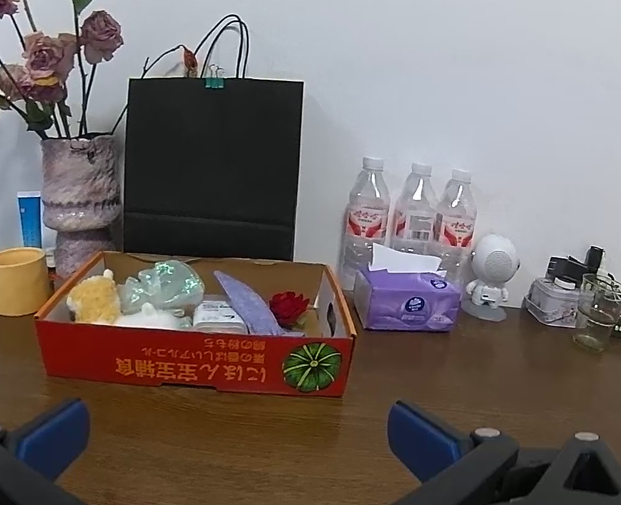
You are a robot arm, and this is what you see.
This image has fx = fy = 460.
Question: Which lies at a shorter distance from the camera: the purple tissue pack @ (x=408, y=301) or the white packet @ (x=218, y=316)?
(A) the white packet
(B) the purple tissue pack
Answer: A

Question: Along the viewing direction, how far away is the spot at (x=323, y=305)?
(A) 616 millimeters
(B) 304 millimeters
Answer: A

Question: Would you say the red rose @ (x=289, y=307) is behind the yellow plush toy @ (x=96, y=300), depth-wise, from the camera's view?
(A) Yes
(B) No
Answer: A

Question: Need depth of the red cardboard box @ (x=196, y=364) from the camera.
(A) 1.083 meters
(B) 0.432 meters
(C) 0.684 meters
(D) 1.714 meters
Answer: B

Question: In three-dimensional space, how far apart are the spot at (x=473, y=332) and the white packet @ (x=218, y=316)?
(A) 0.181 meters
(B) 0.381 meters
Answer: B

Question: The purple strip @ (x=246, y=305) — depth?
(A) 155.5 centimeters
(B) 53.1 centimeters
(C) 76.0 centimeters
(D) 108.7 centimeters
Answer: B

